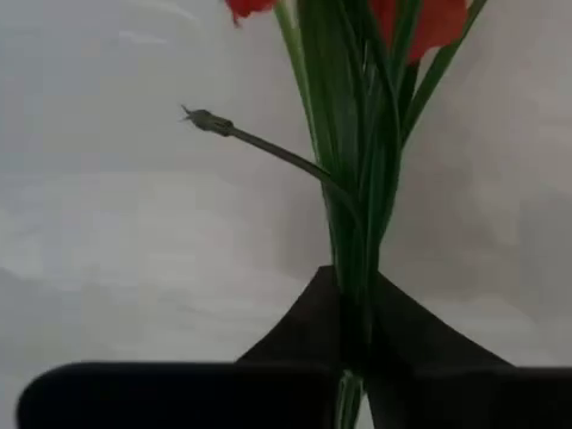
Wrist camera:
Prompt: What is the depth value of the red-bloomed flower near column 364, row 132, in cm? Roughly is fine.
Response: 9 centimeters

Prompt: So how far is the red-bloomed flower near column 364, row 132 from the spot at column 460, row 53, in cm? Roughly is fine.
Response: 6 centimeters

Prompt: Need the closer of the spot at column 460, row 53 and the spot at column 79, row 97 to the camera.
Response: the spot at column 460, row 53

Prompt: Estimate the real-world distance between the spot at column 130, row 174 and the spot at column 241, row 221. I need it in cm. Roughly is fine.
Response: 5 centimeters

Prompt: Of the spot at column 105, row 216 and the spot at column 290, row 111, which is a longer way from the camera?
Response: the spot at column 105, row 216

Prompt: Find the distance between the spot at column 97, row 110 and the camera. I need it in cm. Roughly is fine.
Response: 17 centimeters

